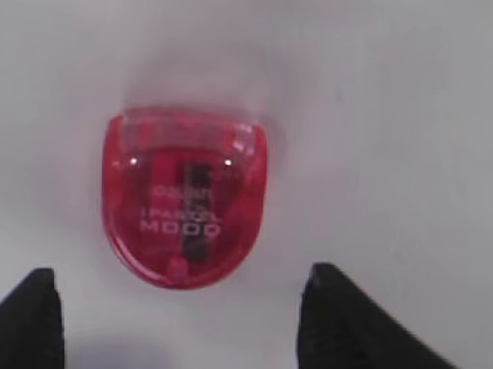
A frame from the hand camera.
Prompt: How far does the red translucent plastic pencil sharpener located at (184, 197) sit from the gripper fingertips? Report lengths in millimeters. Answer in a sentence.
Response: The red translucent plastic pencil sharpener located at (184, 197) is located 22 mm from the end effector's fingertips.

